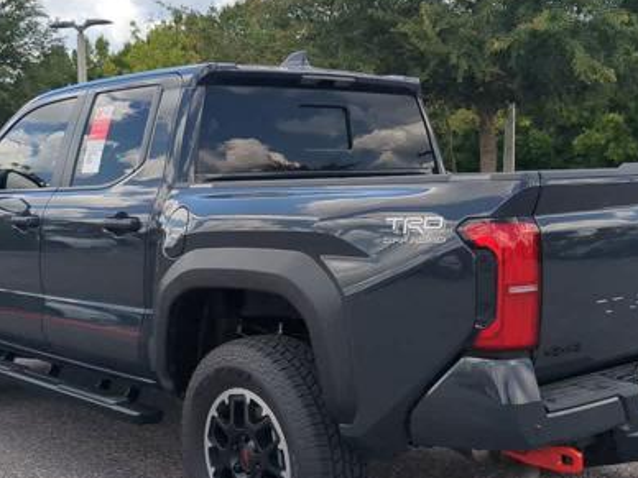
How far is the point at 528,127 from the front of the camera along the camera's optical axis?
2797 centimetres

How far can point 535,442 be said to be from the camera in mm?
2809

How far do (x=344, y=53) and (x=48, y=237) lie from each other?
11408 millimetres

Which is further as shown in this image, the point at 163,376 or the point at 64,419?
the point at 64,419

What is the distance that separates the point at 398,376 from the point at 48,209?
2.31 meters

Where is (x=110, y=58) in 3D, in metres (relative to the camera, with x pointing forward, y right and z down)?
(46.59, -10.09, -8.75)

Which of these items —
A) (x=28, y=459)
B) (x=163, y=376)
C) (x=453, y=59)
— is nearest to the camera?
(x=163, y=376)

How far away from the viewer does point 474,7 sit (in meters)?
15.1

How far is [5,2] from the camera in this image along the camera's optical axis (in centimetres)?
2983

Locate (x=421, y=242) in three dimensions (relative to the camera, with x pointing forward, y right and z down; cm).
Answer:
(293, 32, 1)

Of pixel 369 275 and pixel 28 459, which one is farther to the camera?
pixel 28 459

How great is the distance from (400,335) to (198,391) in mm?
1033

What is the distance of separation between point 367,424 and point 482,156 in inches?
636

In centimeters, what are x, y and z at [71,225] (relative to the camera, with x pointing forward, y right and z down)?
(440, -114, -6)

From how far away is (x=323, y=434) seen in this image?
3215 millimetres

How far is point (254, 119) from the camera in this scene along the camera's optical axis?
4208 mm

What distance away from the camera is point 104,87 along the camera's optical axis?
4644 millimetres

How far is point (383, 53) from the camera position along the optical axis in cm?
1559

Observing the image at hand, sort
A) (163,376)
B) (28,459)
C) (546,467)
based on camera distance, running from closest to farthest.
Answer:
(546,467) → (163,376) → (28,459)

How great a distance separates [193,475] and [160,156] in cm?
136

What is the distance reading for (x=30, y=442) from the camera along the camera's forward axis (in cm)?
514

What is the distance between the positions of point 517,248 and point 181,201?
154 cm
